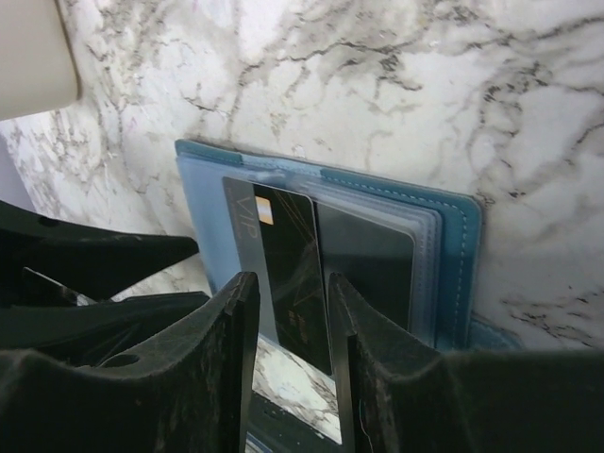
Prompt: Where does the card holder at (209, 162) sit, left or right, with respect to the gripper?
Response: Left.

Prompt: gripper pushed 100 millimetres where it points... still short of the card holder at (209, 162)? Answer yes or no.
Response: No.

